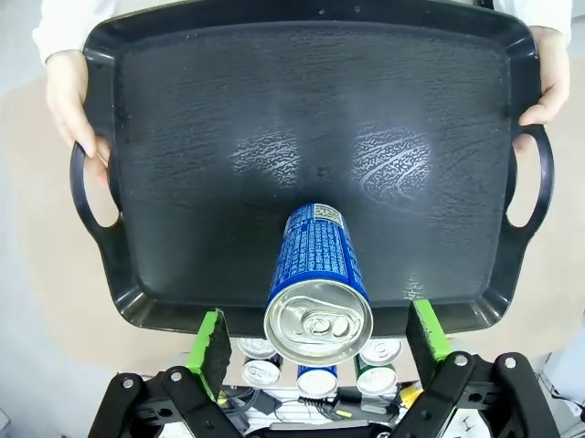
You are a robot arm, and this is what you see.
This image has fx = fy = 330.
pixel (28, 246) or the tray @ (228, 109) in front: The tray @ (228, 109).
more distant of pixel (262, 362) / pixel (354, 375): Pixel (354, 375).
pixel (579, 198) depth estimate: 43.4 cm.
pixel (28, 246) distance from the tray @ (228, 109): 54.2 cm.
